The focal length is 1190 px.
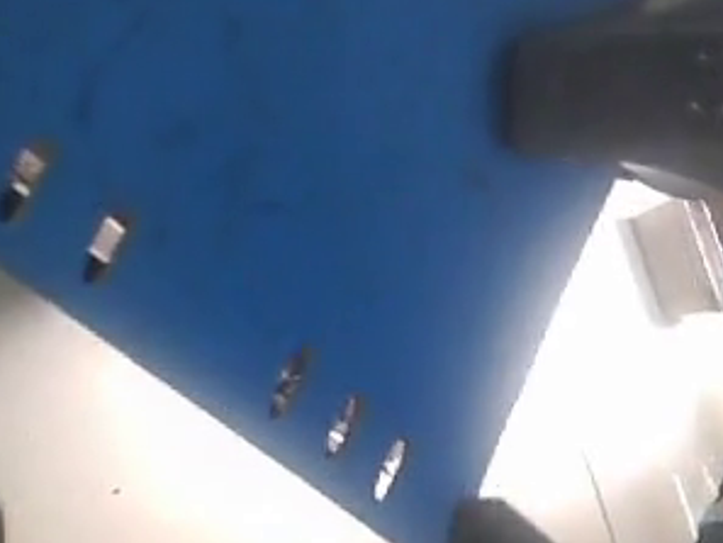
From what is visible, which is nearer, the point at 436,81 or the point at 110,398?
the point at 436,81

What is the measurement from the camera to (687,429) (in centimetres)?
114.7

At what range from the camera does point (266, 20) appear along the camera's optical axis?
0.742 feet

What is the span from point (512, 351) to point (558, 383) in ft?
1.859

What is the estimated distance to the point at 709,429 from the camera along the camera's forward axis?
4.067ft

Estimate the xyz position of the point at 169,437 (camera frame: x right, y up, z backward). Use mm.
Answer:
(-65, -56, -398)

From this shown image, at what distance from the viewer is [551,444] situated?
2.528ft

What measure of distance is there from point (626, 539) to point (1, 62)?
733 millimetres

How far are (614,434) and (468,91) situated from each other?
695 mm

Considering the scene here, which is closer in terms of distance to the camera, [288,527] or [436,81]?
[436,81]

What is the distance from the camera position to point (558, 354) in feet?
2.812

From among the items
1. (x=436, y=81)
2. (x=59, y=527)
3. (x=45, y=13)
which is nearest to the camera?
(x=45, y=13)

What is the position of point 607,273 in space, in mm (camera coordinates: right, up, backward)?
(215, -3, -1082)

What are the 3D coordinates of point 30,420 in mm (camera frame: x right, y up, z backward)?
(-96, -43, -339)

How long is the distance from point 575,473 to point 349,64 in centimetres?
60.1

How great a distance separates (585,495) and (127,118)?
0.648 meters

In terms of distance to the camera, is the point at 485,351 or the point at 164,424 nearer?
the point at 485,351

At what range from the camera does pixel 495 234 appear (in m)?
0.271

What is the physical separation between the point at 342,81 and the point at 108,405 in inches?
6.85

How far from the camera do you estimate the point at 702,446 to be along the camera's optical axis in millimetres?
1173

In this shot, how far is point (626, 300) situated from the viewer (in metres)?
1.103

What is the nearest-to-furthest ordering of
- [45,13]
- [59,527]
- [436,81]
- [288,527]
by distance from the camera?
1. [45,13]
2. [436,81]
3. [59,527]
4. [288,527]

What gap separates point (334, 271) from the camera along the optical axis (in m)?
0.242
